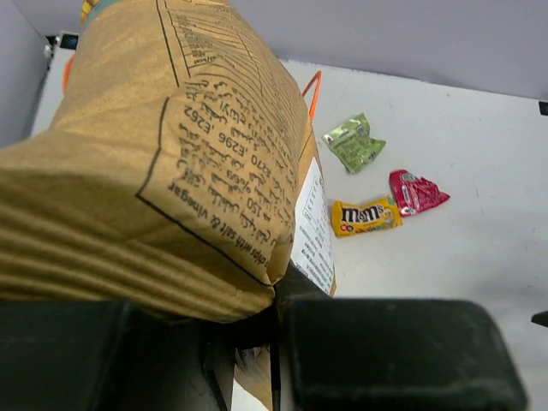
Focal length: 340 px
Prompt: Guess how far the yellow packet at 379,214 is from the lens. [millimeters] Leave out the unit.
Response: 576

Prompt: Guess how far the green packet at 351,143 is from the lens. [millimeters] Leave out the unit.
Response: 619

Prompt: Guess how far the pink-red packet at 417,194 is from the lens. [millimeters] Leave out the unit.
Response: 604

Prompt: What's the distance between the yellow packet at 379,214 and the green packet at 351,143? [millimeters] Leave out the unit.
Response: 142

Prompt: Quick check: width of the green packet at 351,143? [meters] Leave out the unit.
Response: 0.074

